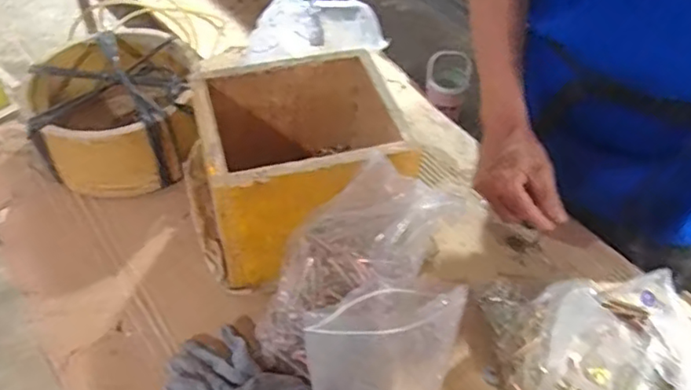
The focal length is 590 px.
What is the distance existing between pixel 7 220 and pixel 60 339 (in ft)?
0.694

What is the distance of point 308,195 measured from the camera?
1.966 ft

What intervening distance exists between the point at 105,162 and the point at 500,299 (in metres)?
0.501

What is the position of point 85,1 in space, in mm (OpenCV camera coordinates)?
(-902, -670, 2050)

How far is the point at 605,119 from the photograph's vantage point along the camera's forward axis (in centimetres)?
65.9

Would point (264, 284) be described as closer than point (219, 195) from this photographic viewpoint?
No

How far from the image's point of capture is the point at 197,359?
23.64 inches

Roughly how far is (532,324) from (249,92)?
0.409 metres

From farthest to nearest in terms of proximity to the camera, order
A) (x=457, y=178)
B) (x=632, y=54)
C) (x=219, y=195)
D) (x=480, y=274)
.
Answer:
1. (x=457, y=178)
2. (x=480, y=274)
3. (x=632, y=54)
4. (x=219, y=195)

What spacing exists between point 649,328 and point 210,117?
1.683 feet

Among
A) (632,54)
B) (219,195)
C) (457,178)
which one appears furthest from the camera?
(457,178)

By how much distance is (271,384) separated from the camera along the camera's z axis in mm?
563

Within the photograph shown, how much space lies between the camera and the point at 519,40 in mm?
704

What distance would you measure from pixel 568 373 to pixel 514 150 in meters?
0.244

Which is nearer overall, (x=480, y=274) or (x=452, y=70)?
(x=480, y=274)

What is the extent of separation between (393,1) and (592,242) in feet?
7.273

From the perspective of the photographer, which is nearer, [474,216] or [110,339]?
[110,339]

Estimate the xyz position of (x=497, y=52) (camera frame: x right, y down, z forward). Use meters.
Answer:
(0.179, -0.167, 0.693)

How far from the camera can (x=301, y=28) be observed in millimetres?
812

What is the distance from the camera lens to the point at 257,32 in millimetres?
854

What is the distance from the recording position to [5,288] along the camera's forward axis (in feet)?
5.325

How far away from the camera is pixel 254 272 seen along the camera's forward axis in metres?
0.654

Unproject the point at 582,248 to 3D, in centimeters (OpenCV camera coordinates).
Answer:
(29.7, 6.7, 73.9)
